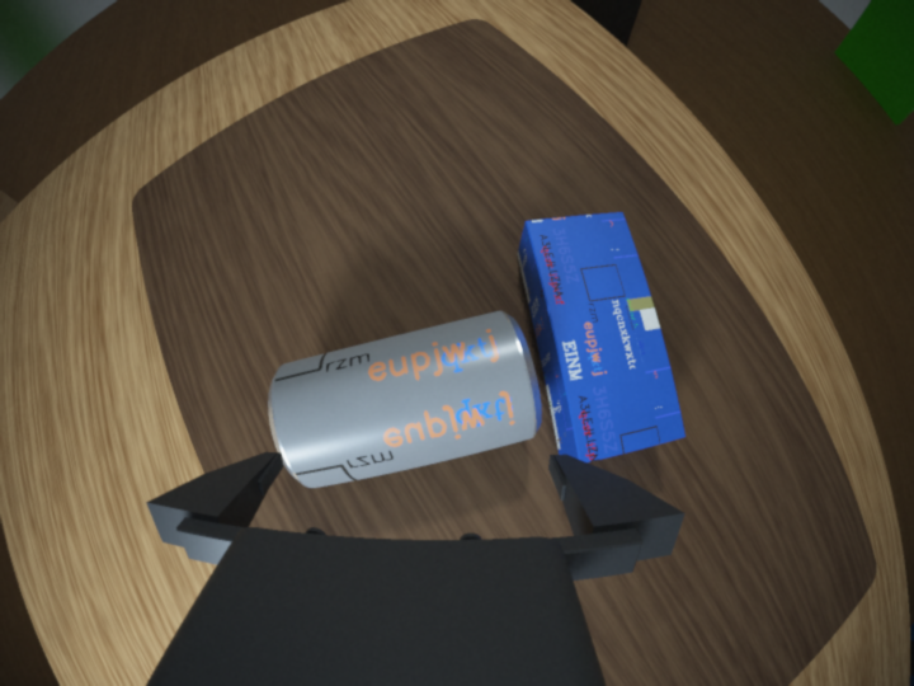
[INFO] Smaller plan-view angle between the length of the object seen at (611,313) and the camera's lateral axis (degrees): 81
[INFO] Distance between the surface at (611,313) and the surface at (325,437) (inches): 6.0
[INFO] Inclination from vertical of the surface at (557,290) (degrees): 90
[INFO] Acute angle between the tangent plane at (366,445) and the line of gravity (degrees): 55
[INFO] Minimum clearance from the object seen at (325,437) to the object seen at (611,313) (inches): 0.6
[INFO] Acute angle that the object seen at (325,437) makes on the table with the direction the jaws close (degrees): 13
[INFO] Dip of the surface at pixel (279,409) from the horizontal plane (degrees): 7
